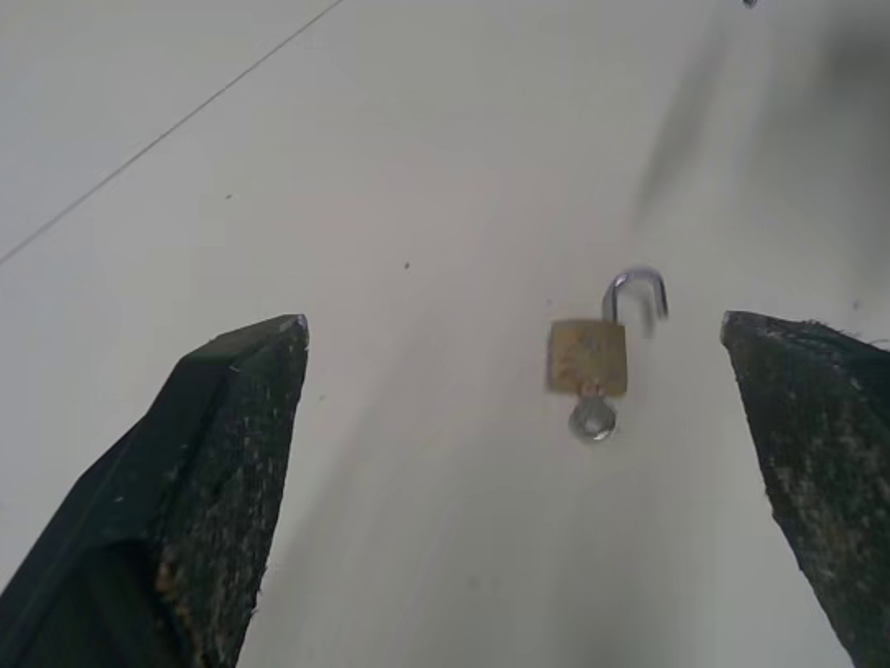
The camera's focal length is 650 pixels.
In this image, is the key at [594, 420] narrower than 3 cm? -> Yes.
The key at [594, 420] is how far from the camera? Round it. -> 19 cm.
